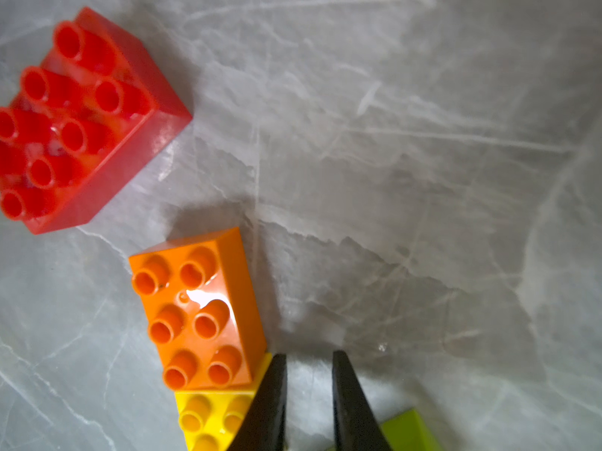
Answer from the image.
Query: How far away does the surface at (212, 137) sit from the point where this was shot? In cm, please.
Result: About 9.1cm.
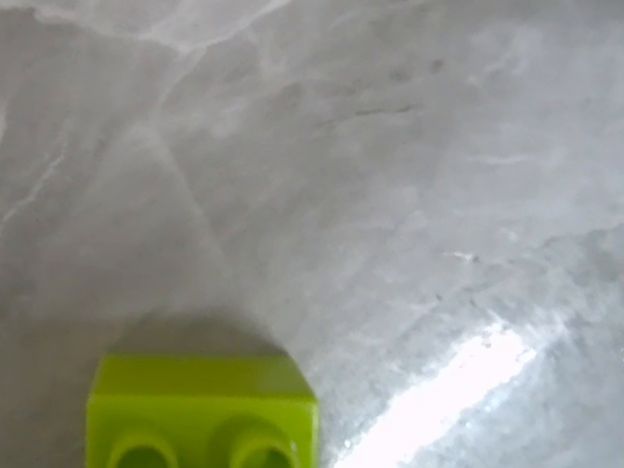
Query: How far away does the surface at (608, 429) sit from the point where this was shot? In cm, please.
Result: About 12.2cm.
